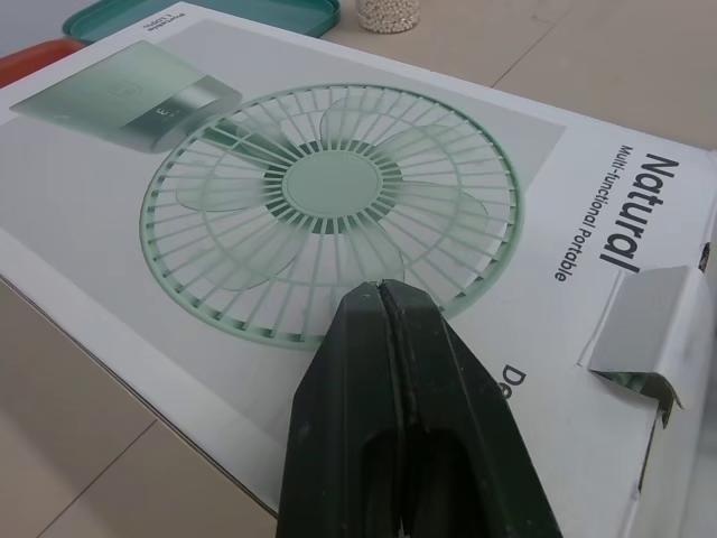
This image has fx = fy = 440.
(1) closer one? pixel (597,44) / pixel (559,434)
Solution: Going with pixel (559,434).
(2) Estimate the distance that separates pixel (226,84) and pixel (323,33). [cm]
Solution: The distance is about 26.4 centimeters.
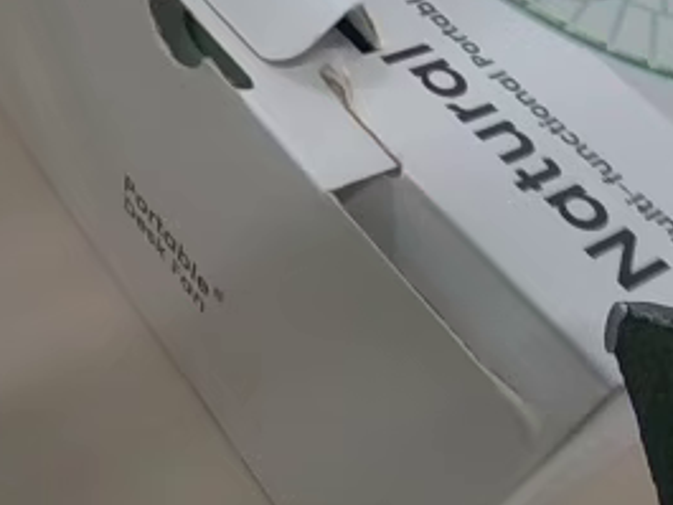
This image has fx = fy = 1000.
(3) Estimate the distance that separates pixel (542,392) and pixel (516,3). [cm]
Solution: The distance is about 6.8 centimeters.
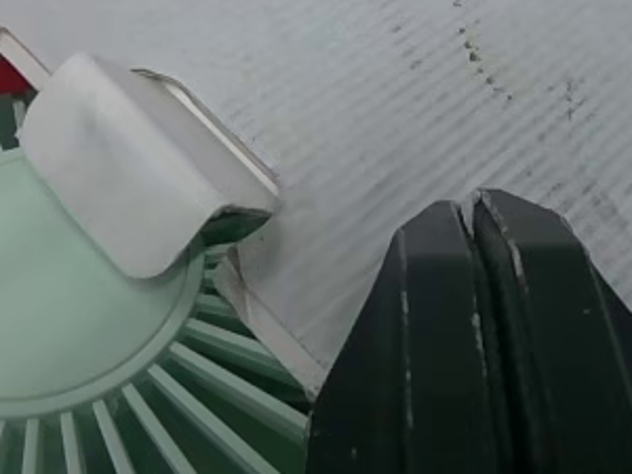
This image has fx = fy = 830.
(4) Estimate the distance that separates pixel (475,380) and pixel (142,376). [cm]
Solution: The distance is about 4.5 centimeters.
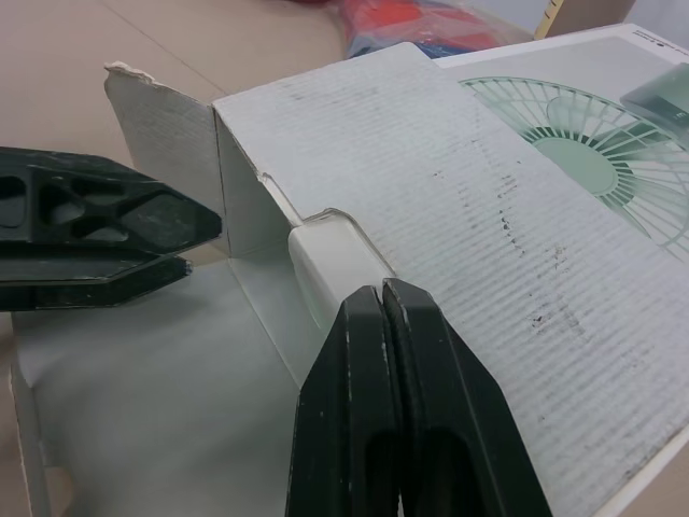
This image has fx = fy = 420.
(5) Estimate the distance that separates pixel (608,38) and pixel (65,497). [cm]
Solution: The distance is about 30.1 centimeters.
